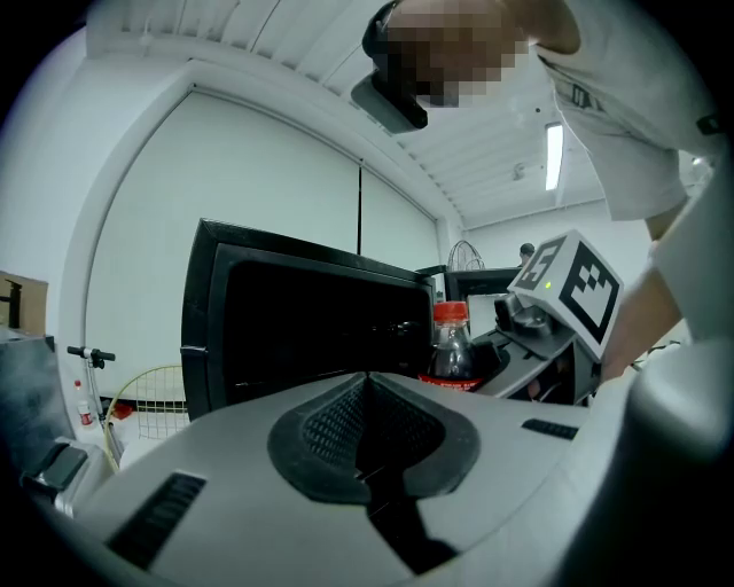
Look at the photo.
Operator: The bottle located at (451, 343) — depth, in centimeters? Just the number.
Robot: 14.0
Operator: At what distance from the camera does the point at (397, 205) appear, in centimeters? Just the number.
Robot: 183.2
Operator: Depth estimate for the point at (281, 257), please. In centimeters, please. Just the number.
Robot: 14.5
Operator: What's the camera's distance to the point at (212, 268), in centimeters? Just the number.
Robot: 10.7
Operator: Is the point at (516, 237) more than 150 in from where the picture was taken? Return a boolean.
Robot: false
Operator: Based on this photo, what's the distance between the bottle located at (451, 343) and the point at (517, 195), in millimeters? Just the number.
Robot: 3351
